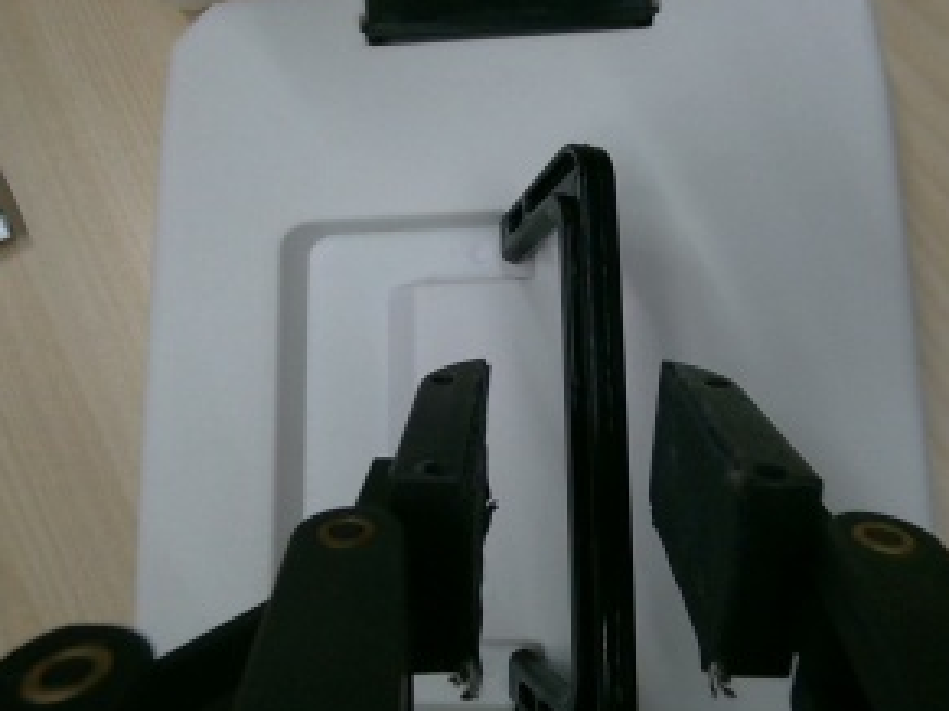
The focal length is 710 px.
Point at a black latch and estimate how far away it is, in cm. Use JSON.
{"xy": [428, 8], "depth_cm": 17.0}
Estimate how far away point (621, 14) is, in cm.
16.6
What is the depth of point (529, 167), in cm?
16.6
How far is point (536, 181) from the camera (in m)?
0.125
